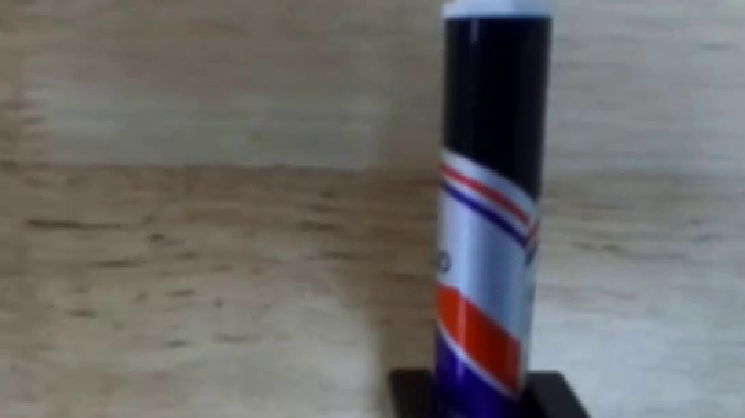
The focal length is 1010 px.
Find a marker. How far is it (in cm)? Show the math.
Location: (494, 15)
Edge pixels: (436, 266), (533, 268)
Span in pixels = √((533 - 436)² + (268 - 266)²) = 97 px
True span ≈ 1.5 cm
Depth = focal length × true span / span in pixels = 1010 × 1.5 / 97 = 15.6 cm
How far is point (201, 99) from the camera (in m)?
0.19
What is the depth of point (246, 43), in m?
0.19
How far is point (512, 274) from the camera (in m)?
0.15
